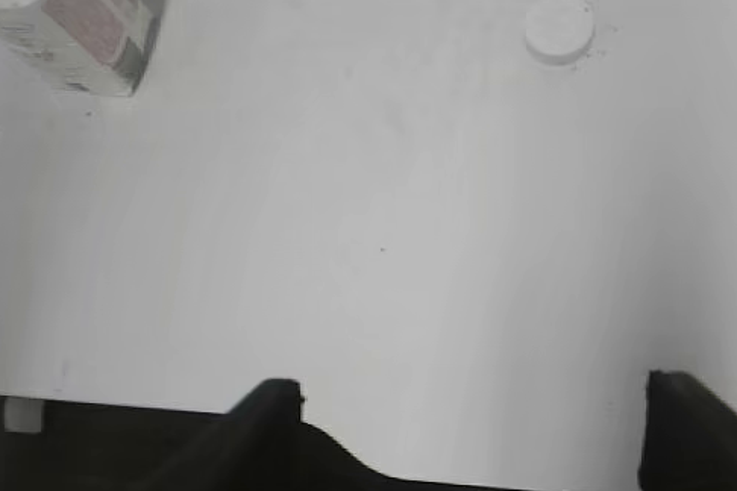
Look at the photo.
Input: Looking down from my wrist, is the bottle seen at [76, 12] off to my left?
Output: yes
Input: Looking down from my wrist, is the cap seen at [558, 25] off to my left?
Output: no
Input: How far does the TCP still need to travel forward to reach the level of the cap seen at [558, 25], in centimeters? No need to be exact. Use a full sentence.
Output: Moving straight along its axis, the tool tip reaches the level of the cap seen at [558, 25] after 34 centimeters.
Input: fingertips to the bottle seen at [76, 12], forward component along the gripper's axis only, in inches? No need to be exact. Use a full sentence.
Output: To be level with the bottle seen at [76, 12], the gripper must still advance 12 inches.
